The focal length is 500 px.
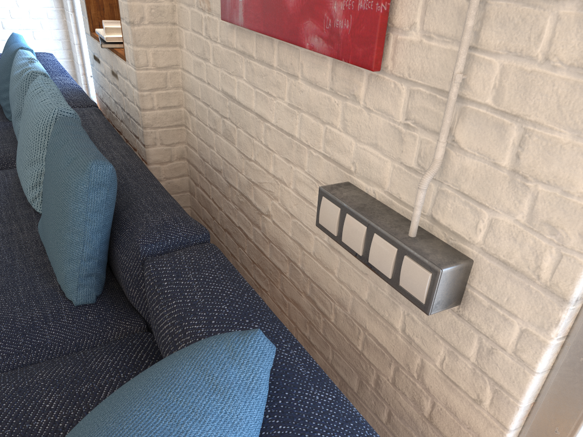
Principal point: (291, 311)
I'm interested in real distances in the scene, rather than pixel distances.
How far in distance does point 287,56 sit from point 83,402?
981 mm

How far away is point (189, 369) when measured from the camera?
0.85 meters

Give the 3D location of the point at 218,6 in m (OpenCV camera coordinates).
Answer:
(-0.23, -0.94, 1.53)

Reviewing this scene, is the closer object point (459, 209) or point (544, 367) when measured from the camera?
point (544, 367)

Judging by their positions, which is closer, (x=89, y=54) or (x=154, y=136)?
(x=154, y=136)

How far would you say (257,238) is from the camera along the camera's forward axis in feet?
5.63

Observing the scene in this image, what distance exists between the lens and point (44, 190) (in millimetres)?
1549

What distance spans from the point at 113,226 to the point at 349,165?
0.76 metres

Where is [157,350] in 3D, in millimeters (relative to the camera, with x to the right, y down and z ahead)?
(-366, 108, 1360)

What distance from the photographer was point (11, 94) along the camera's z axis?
8.08ft

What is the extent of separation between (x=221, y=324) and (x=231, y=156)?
88 cm

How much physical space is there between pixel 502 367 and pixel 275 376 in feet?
1.36

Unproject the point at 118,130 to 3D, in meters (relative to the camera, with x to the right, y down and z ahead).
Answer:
(-0.84, -0.88, 2.42)

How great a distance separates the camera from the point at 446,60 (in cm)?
83

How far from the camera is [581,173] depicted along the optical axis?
683 mm

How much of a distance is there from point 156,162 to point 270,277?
2.72ft

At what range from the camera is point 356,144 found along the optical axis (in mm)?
1102

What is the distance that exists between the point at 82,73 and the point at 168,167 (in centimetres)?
254

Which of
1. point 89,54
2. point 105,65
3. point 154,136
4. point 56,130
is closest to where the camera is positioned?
point 56,130

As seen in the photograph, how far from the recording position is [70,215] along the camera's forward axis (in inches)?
52.9

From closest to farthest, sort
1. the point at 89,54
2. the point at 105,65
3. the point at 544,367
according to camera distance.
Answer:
1. the point at 544,367
2. the point at 105,65
3. the point at 89,54

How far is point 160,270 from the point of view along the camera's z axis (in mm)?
1241
